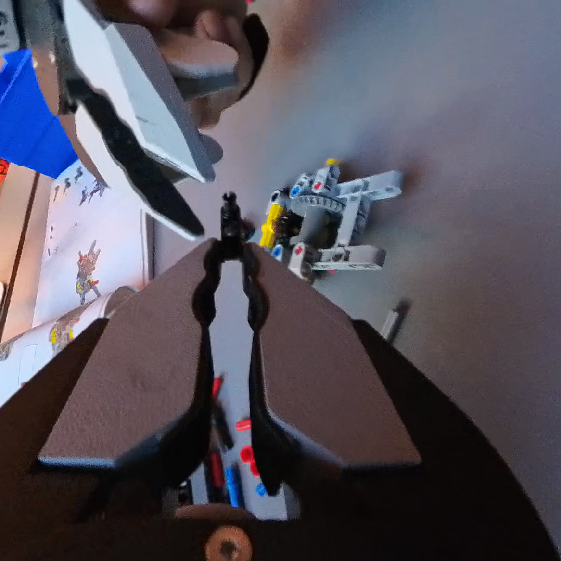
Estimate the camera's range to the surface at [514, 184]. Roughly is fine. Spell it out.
sixteen centimetres
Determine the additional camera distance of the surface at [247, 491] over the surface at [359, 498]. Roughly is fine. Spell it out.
twelve centimetres
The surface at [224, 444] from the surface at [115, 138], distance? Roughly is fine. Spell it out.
sixteen centimetres
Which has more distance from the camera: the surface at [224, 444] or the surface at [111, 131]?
the surface at [224, 444]
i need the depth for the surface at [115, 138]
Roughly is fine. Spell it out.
seventeen centimetres
